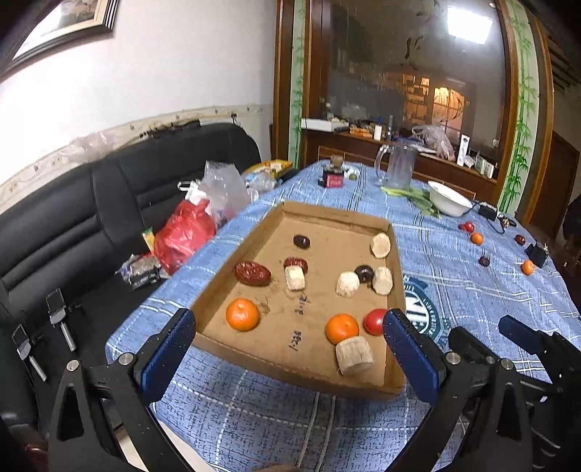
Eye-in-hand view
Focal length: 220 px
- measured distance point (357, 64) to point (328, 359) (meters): 1.52
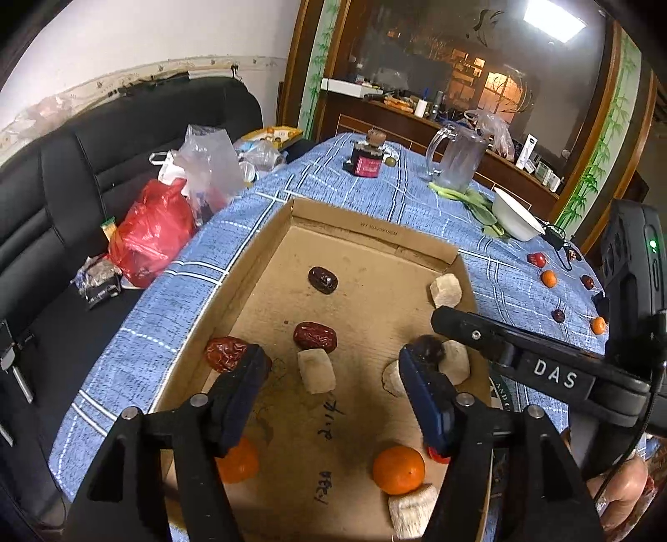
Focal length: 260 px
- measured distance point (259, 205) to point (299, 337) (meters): 0.19
